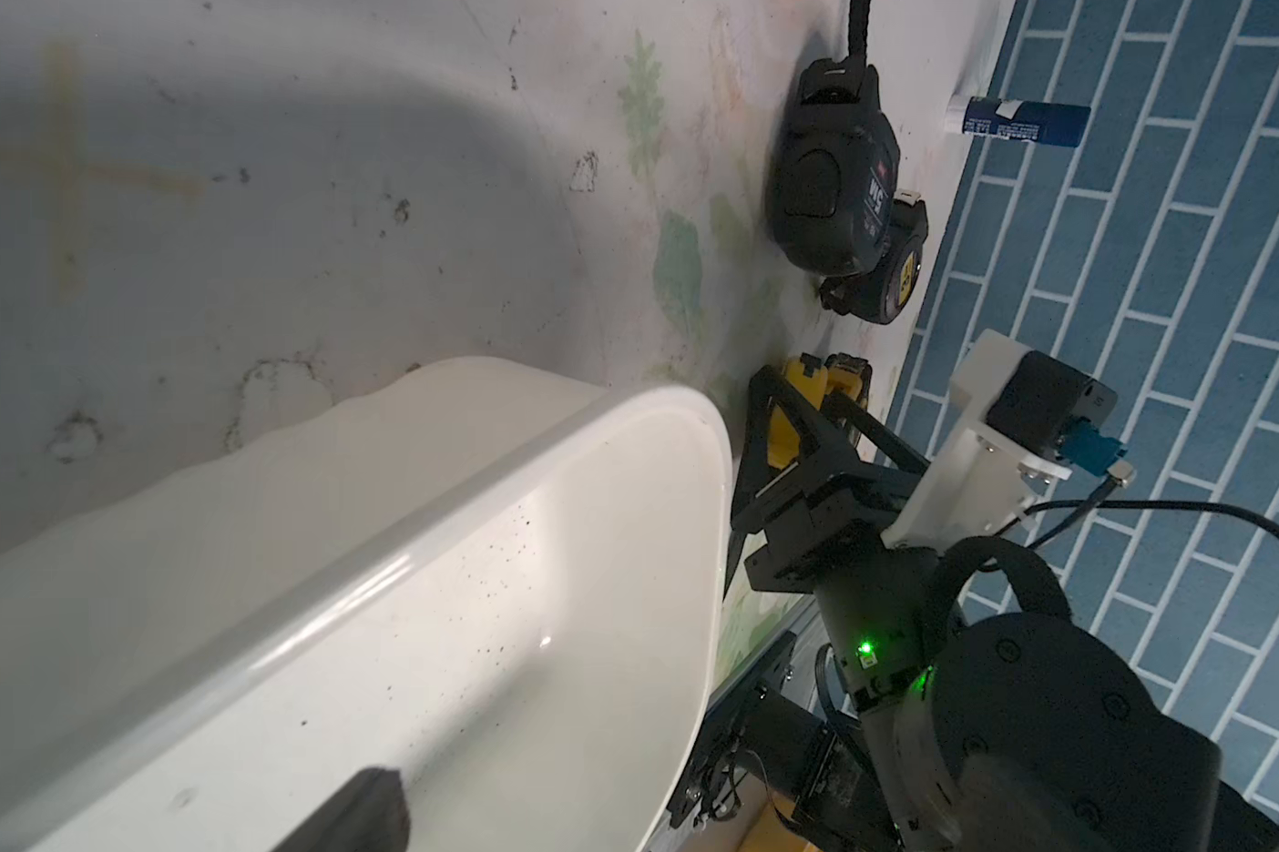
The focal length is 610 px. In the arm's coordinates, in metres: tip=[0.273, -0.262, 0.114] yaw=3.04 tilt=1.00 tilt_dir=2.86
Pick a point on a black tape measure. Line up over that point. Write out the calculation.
Black tape measure: at (849, 233)
Spot straight below the gripper: (317, 518)
Gap right in the picture ≈ 0.212 m
Gap up in the picture ≈ 0.008 m
Picture right, in the arm's axes = (cos(yaw), sin(yaw)) = (cos(3.04), sin(3.04)) = (-0.995, 0.101)
Picture up, in the arm's axes = (-sin(yaw), cos(yaw)) = (-0.101, -0.995)
Move = gap right · picture right + gap up · picture up = 0.212 · (-0.995, 0.101) + 0.008 · (-0.101, -0.995) = (-0.212, 0.013) m
New position = tip + move = (0.273, -0.262) + (-0.212, 0.013) = (0.061, -0.249) m
Distance to move = √((-0.212)² + 0.013²) = 0.212 m
Lined up to begin with (within 0.02 m)? 0.212 ≥ 0.02, so no
